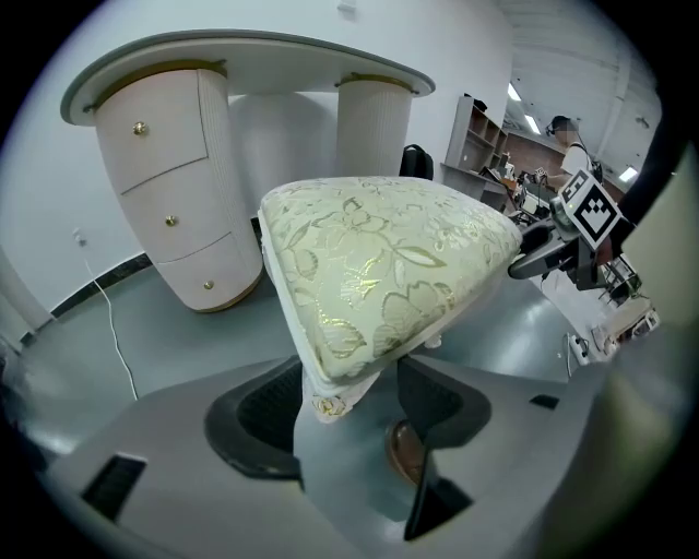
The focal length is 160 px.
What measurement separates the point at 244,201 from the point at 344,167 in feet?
1.350

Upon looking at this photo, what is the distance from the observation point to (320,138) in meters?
0.717

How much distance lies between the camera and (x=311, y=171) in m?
0.822

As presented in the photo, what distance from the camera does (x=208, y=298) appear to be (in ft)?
1.402

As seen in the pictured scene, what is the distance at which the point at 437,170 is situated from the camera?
1.196m

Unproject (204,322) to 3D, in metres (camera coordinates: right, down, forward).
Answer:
(-0.506, 0.158, 0.442)

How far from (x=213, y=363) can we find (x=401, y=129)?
0.990 meters

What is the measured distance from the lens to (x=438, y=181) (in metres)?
1.276

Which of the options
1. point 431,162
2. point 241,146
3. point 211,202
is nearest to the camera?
point 211,202

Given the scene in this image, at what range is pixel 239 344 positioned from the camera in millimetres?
420

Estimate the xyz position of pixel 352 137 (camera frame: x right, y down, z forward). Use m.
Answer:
(-0.002, -0.519, 0.505)

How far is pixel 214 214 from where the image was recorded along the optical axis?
33.8 cm

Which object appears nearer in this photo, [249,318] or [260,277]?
[249,318]

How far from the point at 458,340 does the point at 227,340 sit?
74.7 cm

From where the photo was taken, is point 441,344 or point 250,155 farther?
point 250,155

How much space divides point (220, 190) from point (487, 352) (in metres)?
0.959

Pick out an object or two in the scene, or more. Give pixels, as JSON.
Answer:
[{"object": "white desk", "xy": [252, 67]}, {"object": "shoe", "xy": [404, 453]}]

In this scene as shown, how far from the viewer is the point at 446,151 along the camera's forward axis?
1094 mm
